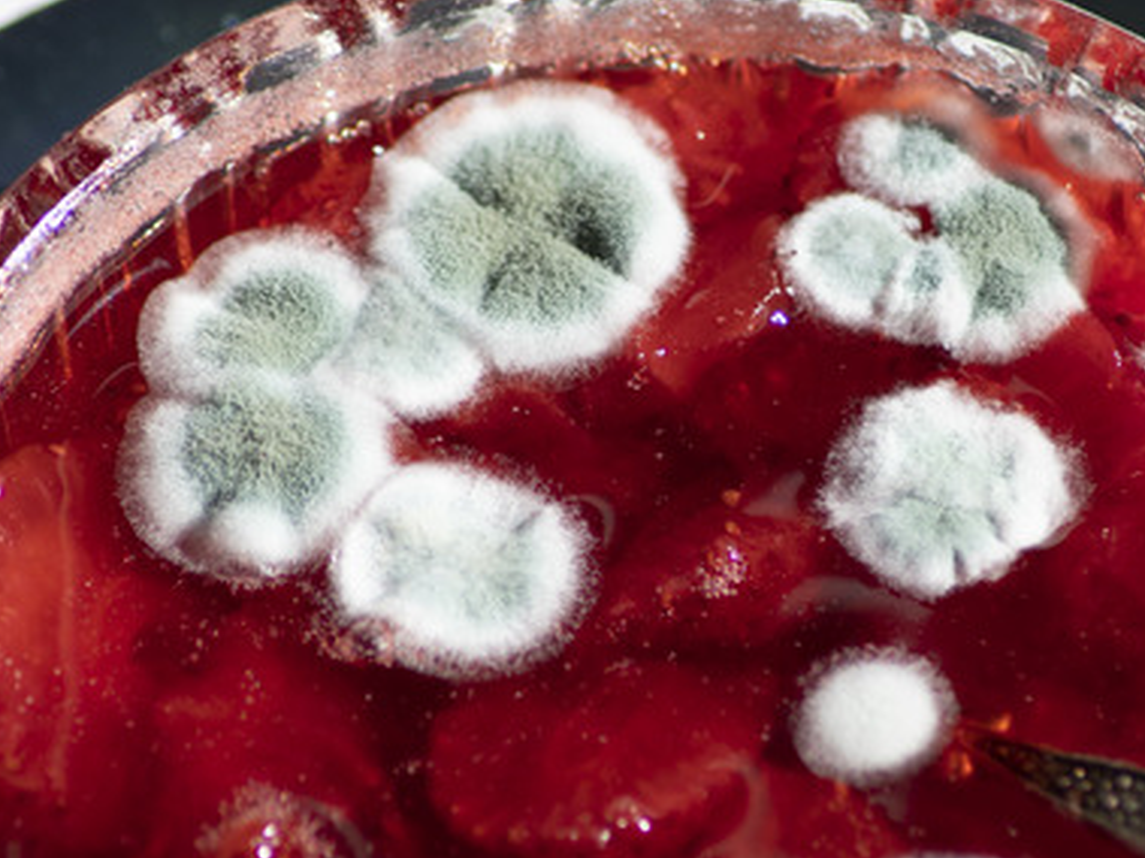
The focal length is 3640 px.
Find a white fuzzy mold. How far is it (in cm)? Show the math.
Pixel: (533, 222)
Endpoints: (376, 185), (684, 255)
Span in pixels = sqrt((684 - 376)^2 + (255 - 185)^2) = 316 px
True span ≈ 2.0 cm
Depth = focal length * true span / span in pixels = 3640 * 2.0 / 316 = 23.0 cm
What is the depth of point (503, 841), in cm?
20.9
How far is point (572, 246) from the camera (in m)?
0.23
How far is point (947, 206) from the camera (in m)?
0.24
